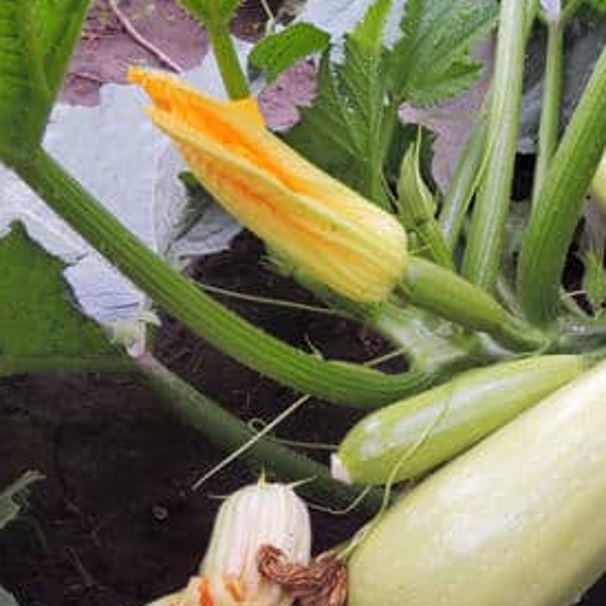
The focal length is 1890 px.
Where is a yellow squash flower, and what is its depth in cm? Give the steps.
Pixel: (278, 190)
Opposite edges: (131, 69), (395, 283)
Span in the image = sqrt((395 - 131)^2 + (283 - 69)^2) = 340 px
Real span: about 11.2 cm
Distance = focal length * real span / span in the image = 1890 * 11.2 / 340 = 62.3 cm
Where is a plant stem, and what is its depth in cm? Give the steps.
Pixel: (210, 309)
Opposite edges: (16, 172), (373, 406)
Span in the image = sqrt((373 - 16)^2 + (406 - 172)^2) = 427 px
Real span: about 14.4 cm
Distance = focal length * real span / span in the image = 1890 * 14.4 / 427 = 63.7 cm
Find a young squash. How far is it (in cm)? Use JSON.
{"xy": [569, 485], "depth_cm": 67.4}
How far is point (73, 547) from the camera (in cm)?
75.6
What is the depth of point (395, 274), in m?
0.649
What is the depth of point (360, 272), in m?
0.642
